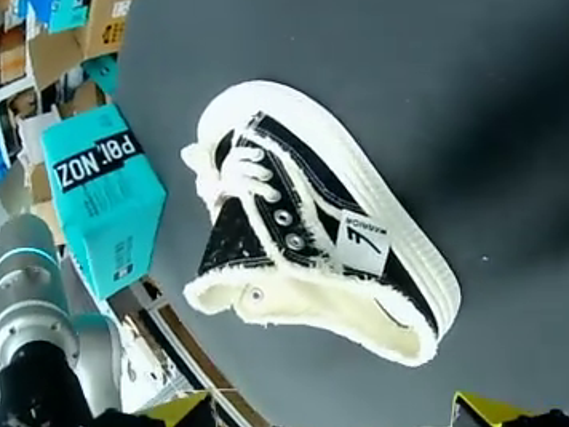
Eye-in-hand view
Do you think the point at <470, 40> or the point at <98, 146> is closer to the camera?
the point at <470, 40>

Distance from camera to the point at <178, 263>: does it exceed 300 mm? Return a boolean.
true

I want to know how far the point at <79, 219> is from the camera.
407 mm

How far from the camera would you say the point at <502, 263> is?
184 mm

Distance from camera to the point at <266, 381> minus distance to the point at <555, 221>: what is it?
391 mm

